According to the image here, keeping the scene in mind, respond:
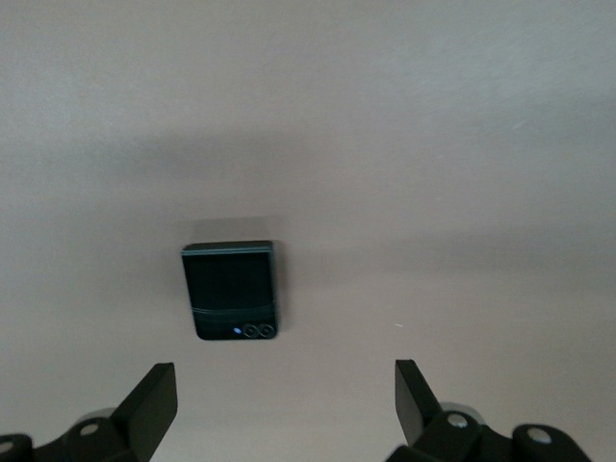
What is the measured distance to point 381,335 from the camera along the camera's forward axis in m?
0.32

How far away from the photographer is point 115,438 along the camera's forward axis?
99mm

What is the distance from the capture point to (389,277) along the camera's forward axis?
1.001 feet

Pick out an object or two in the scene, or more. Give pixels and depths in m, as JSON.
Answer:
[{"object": "phone", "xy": [232, 290], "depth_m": 0.298}]

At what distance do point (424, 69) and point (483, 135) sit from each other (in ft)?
0.21

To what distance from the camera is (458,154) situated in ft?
0.90

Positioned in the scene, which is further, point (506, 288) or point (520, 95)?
point (506, 288)

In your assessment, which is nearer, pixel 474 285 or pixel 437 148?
pixel 437 148

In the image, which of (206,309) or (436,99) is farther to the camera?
(206,309)

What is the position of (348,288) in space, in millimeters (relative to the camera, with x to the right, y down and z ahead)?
(32, 46, 309)

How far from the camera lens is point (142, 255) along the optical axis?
30.8 cm

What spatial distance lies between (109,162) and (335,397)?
27.9 centimetres

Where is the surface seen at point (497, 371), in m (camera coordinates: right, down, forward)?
(0.166, 0.123, 0.328)

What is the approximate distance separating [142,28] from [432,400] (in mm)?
285

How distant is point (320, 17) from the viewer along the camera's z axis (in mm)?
249

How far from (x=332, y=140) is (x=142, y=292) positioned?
20.4cm

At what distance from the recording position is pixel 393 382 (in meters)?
0.34

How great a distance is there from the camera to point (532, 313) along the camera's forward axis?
0.31 m
